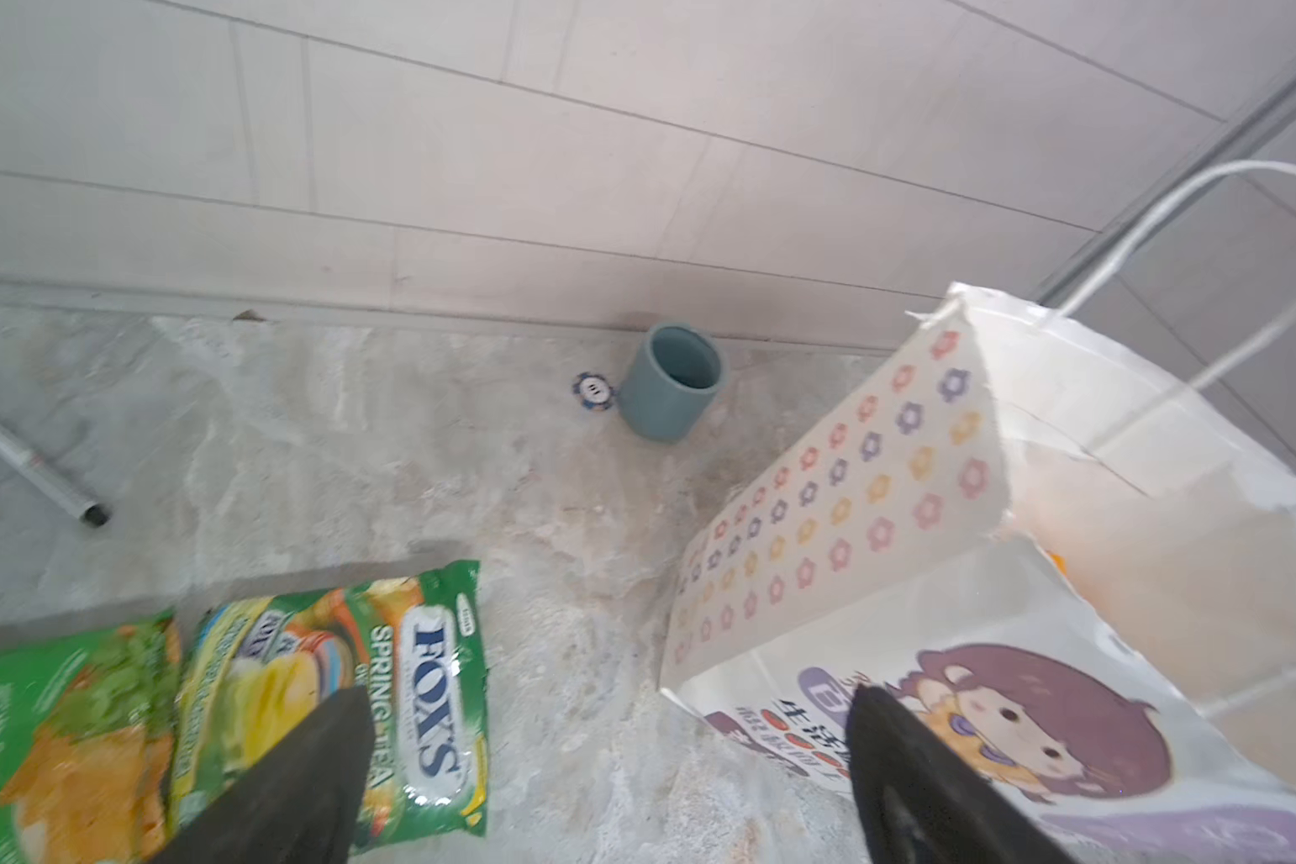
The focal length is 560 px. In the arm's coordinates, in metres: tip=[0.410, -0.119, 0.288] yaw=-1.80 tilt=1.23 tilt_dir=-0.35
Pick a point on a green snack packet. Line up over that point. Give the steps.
Green snack packet: pixel (387, 634)
Where the gripper would land: below the picture
Offset right in the picture ≈ -0.045 m
Offset up in the picture ≈ 0.096 m
Picture right, in the arm's axes = (cos(yaw), sin(yaw)) = (cos(-1.80), sin(-1.80)) = (-0.227, -0.974)
Picture up, in the arm's axes = (-sin(yaw), cos(yaw)) = (0.974, -0.227)
Move = offset right × picture right + offset up × picture up = -0.045 × (-0.227, -0.974) + 0.096 × (0.974, -0.227) = (0.104, 0.022) m
Goal = tip + move = (0.410, -0.119) + (0.104, 0.022) = (0.514, -0.097) m
Length of the move = √(0.104² + 0.022²) = 0.106 m
Lined up before the move (within 0.02 m)? 0.106 ≥ 0.02, so no
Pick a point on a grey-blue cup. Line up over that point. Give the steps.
Grey-blue cup: pixel (655, 407)
Where the gripper would land: below the picture
Offset right in the picture ≈ 0.129 m
Offset up in the picture ≈ 0.293 m
Picture right, in the arm's axes = (cos(yaw), sin(yaw)) = (cos(-1.80), sin(-1.80)) = (-0.227, -0.974)
Picture up, in the arm's axes = (-sin(yaw), cos(yaw)) = (0.974, -0.227)
Move = offset right × picture right + offset up × picture up = 0.129 × (-0.227, -0.974) + 0.293 × (0.974, -0.227) = (0.256, -0.192) m
Goal = tip + move = (0.410, -0.119) + (0.256, -0.192) = (0.666, -0.311) m
Length of the move = √(0.256² + (-0.192)²) = 0.320 m
Lined up before the move (within 0.02 m)? 0.320 ≥ 0.02, so no
